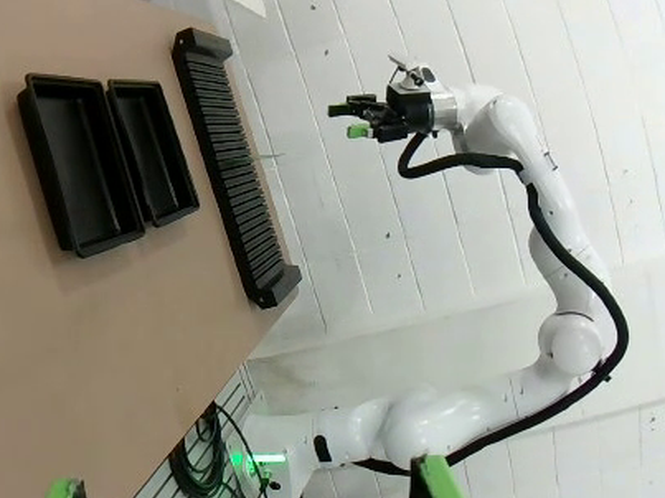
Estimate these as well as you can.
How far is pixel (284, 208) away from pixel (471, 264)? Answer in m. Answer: I get 0.72 metres.
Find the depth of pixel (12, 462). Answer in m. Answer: The depth is 0.40 metres.
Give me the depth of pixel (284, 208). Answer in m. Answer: Pixel (284, 208) sits about 2.22 metres away.
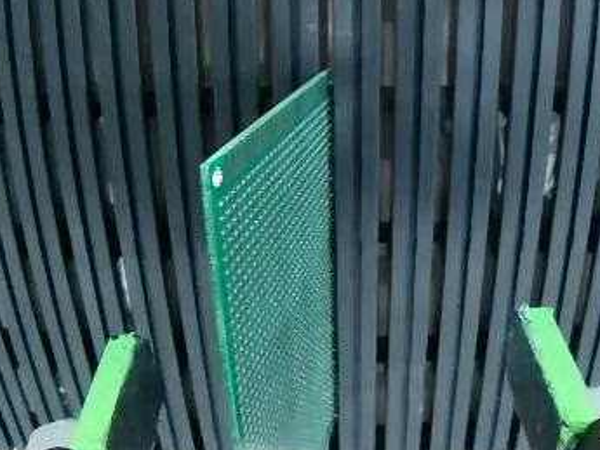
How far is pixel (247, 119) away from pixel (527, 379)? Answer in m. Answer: I get 0.10 metres.
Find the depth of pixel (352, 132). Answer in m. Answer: The depth is 0.16 metres.
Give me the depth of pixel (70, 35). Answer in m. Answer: Pixel (70, 35) sits about 0.16 metres away.
